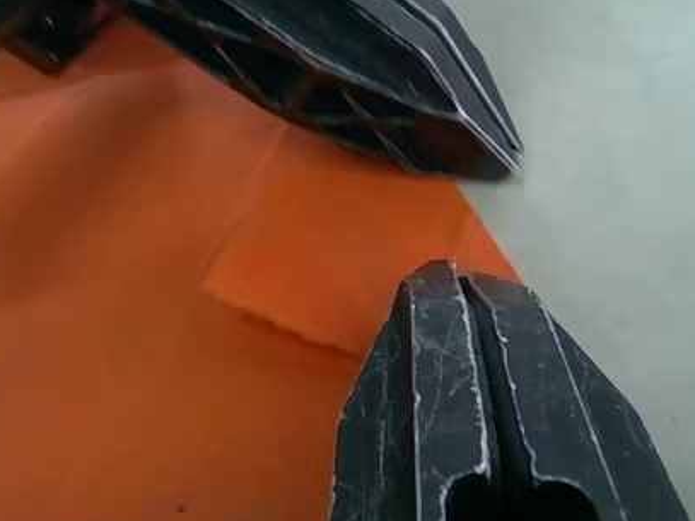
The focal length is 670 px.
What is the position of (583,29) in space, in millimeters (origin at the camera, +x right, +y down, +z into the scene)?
(52, -51, 141)

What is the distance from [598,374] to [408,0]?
6.5 cm

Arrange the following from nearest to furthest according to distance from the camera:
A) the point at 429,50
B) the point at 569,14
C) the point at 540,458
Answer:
the point at 540,458
the point at 429,50
the point at 569,14

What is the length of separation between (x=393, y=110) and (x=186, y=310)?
0.149ft

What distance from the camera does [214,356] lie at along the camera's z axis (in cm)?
9.8

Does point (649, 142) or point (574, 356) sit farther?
point (649, 142)

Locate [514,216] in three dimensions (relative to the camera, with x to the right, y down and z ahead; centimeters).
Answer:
(3.0, -0.8, 11.6)

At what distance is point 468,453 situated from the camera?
0.060 metres

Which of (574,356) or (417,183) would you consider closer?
(574,356)

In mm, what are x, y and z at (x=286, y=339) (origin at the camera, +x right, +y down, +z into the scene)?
(-9, 11, 99)

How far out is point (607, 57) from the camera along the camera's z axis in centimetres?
13.6

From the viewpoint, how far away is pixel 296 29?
0.325 ft

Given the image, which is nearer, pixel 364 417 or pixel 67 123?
pixel 364 417

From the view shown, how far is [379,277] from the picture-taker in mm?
103

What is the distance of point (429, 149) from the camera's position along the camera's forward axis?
0.378 ft

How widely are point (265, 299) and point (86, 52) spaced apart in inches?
2.72

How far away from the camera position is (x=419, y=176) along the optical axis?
0.120 meters

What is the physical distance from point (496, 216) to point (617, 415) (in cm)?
5.7

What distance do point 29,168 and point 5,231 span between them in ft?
0.039

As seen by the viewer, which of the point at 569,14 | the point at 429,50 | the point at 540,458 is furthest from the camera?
the point at 569,14

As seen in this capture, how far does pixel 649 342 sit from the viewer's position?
0.101m

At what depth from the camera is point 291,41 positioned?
0.099 m

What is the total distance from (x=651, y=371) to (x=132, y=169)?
0.089 meters
